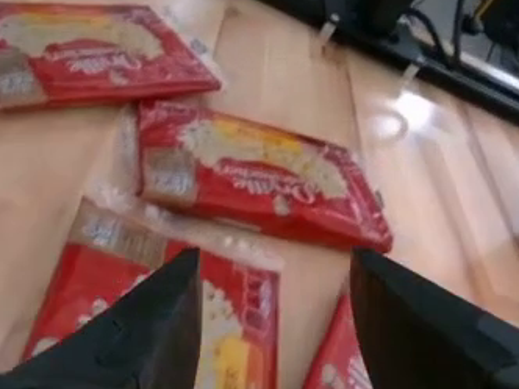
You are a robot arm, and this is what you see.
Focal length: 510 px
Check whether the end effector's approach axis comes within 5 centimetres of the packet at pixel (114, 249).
no

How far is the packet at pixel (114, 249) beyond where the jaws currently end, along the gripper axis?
around 10 centimetres

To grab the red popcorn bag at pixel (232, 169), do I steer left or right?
left

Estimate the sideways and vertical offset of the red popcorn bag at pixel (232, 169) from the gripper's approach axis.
left 1 centimetre, down 4 centimetres

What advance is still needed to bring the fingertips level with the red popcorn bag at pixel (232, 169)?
around 18 centimetres

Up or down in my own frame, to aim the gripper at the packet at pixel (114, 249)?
down

